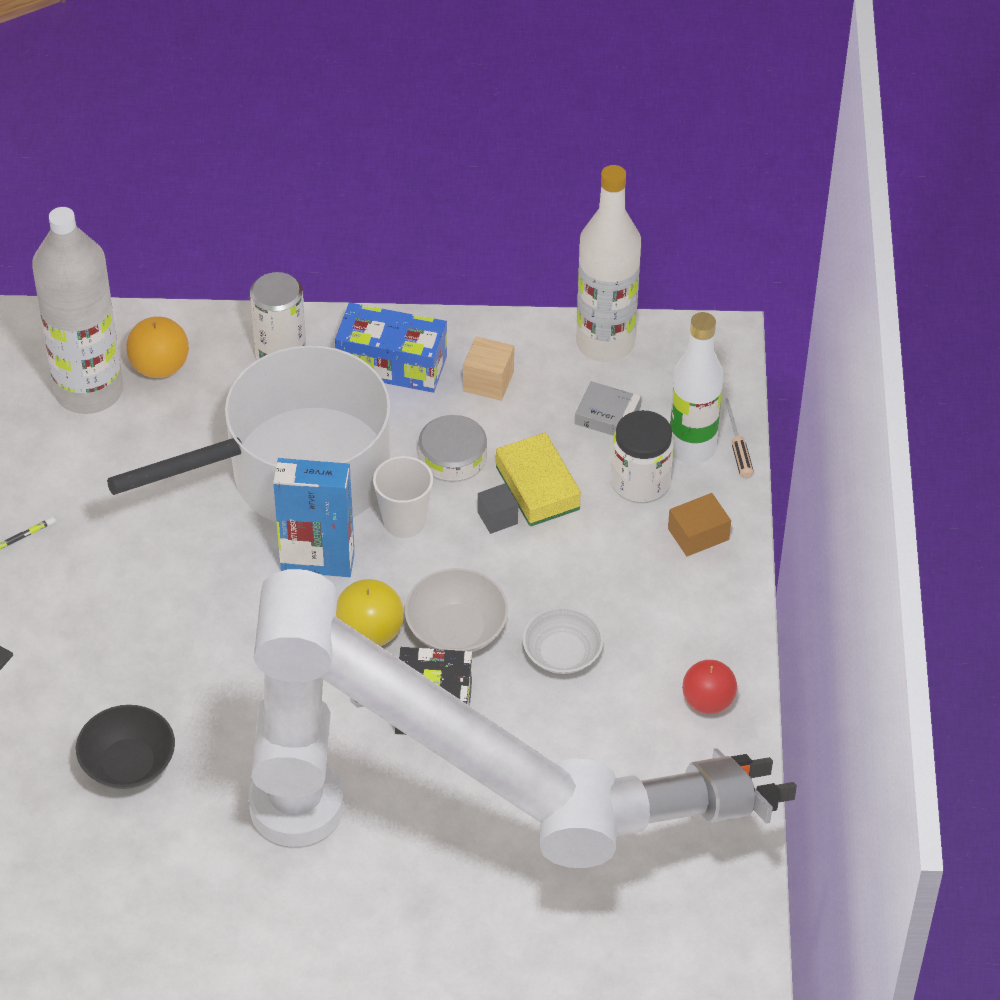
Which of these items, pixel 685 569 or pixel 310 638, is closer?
pixel 310 638

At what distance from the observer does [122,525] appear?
11.860 ft

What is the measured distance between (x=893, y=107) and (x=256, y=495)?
1915 mm

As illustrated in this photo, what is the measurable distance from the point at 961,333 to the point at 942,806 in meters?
0.913

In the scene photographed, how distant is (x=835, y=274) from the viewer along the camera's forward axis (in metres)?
3.582

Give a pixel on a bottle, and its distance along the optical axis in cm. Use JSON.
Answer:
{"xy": [697, 394], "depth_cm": 357.8}

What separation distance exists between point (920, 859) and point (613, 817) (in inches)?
20.60

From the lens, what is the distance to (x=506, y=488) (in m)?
3.606

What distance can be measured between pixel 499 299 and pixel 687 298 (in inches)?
12.08

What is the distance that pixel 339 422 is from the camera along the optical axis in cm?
371.5

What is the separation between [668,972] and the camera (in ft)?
10.596

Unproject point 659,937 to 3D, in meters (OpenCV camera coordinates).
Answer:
(0.176, 0.482, 3.257)

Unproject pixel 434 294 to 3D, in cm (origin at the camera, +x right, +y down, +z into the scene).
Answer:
(-10.7, -33.6, 482.2)

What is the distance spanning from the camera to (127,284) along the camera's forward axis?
4832mm

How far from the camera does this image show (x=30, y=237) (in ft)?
16.067

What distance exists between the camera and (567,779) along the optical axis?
314.5cm

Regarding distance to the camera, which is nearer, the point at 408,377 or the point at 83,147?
the point at 408,377

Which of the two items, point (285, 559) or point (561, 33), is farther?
point (561, 33)

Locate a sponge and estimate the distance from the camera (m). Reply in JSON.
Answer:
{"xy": [538, 479], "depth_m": 3.618}
